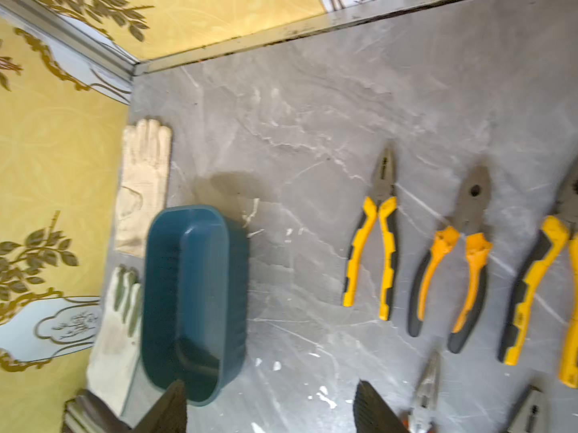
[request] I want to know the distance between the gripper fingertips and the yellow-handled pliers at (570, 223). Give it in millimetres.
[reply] About 286 mm
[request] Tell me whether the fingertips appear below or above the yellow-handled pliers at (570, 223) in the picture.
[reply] Below
